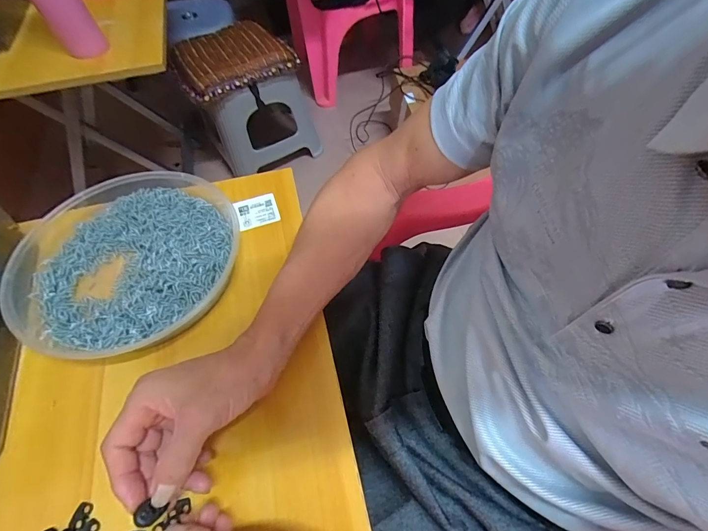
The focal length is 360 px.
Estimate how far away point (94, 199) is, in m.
0.372
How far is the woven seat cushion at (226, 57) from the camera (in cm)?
98.1
